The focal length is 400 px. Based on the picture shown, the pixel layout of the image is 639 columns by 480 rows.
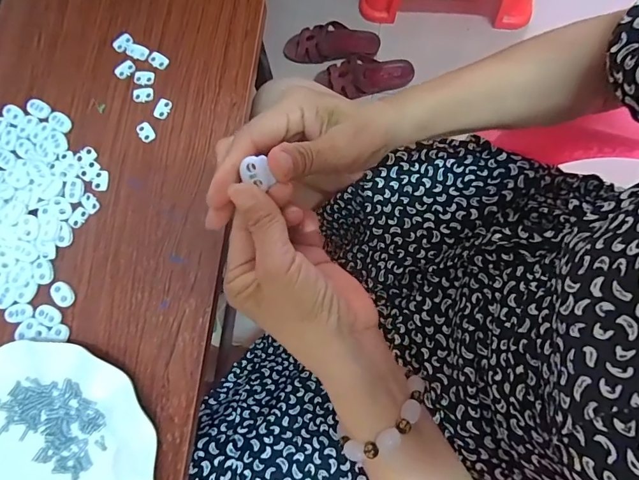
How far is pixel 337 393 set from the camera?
219 mm

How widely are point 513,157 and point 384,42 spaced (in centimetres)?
68.1

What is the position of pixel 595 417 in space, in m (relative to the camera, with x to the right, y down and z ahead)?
(0.140, 0.090, 0.201)

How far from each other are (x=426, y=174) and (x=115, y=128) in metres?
0.318

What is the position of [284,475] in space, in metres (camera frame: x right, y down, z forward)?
(-0.035, 0.233, 0.395)

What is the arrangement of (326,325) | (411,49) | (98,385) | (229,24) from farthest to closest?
(411,49) → (229,24) → (98,385) → (326,325)

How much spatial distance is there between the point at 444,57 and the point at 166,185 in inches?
34.17

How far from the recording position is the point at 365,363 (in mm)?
215

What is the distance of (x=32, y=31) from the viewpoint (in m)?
0.391

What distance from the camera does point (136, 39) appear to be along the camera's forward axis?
384 mm

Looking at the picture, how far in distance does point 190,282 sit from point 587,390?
0.289m

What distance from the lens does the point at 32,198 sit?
351mm

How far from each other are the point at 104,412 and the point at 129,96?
278mm

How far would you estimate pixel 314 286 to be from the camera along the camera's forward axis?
0.697 ft

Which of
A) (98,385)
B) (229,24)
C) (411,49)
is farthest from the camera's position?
(411,49)

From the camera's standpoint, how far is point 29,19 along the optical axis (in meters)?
0.394

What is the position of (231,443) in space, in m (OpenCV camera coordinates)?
(-0.092, 0.212, 0.414)

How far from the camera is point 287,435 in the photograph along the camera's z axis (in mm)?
419

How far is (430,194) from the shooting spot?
0.439 meters

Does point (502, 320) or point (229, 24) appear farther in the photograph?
point (229, 24)

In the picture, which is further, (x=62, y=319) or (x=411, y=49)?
(x=411, y=49)

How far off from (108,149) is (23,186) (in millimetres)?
78

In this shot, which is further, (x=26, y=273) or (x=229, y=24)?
(x=229, y=24)
